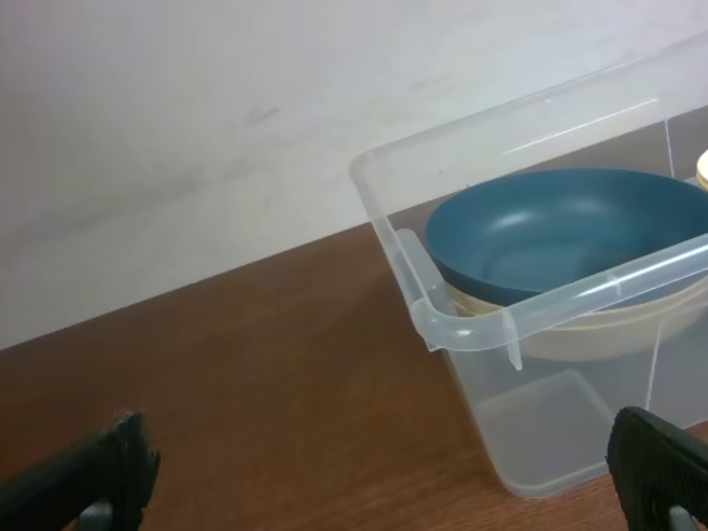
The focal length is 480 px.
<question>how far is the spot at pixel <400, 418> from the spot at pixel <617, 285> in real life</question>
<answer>19.9 centimeters.</answer>
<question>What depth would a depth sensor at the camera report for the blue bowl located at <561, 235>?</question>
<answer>40.0 centimeters.</answer>
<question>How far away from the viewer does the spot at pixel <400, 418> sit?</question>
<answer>33.0 centimeters.</answer>
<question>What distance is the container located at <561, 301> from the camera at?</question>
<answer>17.1 centimeters.</answer>
